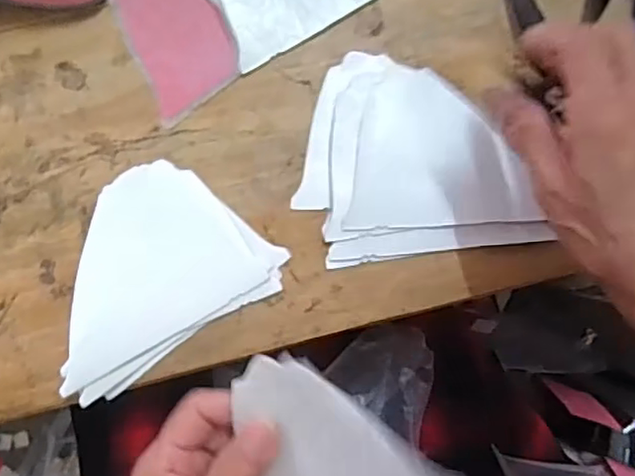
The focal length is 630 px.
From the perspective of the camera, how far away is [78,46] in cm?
39.4

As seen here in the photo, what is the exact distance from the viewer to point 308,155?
1.297 feet

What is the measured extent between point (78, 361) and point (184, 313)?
0.067 metres

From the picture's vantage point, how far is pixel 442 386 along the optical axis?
486mm

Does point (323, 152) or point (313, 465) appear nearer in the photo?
point (313, 465)

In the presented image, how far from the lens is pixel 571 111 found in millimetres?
310

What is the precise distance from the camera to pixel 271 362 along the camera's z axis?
11.19 inches

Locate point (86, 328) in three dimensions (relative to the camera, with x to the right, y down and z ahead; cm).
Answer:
(-13.6, 5.3, 34.9)

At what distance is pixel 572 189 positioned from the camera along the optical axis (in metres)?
0.308

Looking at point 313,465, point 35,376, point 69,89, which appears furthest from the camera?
point 69,89

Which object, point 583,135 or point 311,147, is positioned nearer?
point 583,135

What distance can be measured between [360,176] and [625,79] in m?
0.145

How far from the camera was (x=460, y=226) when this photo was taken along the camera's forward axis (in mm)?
391

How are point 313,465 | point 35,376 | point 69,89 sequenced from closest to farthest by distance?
1. point 313,465
2. point 35,376
3. point 69,89

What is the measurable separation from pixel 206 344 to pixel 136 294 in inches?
2.02

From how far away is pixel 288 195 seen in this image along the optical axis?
1.281 feet

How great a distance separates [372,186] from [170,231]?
4.99 inches

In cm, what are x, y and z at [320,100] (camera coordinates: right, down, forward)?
(0.0, -8.6, 40.2)

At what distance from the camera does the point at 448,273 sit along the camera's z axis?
1.281ft

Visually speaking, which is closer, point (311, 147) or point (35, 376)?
point (35, 376)

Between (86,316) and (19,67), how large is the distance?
16.9 centimetres

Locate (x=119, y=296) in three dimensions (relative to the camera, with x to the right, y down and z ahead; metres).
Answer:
(-0.119, 0.035, 0.360)

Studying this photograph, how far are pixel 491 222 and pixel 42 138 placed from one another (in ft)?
0.925
